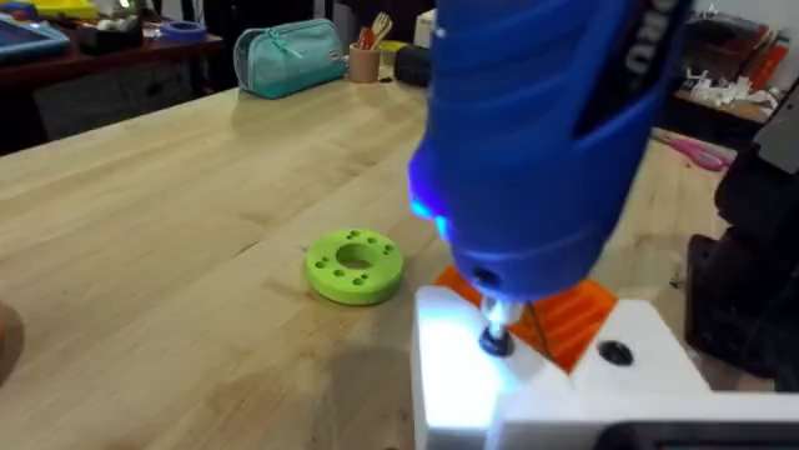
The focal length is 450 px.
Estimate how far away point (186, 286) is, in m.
0.38
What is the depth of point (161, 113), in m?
0.64
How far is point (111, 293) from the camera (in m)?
0.36
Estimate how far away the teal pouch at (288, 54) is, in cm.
72.1
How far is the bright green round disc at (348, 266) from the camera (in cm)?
39.4
